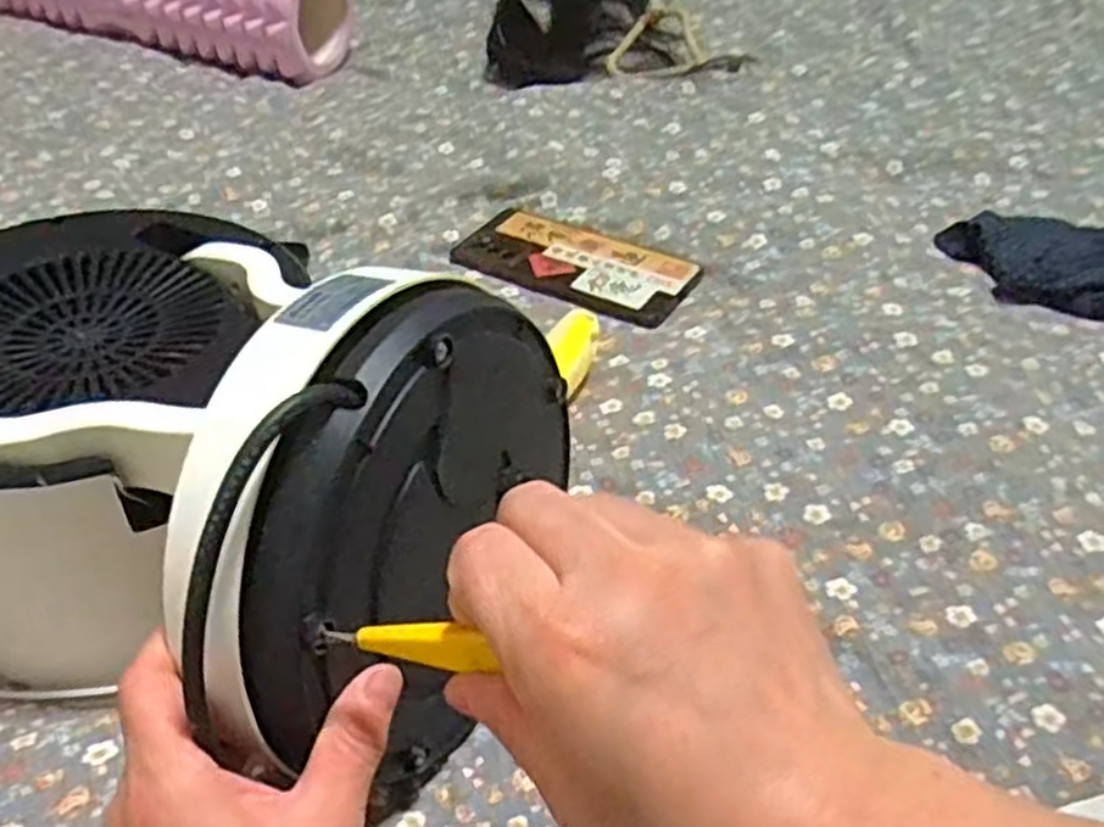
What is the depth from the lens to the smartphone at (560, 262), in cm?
62.4
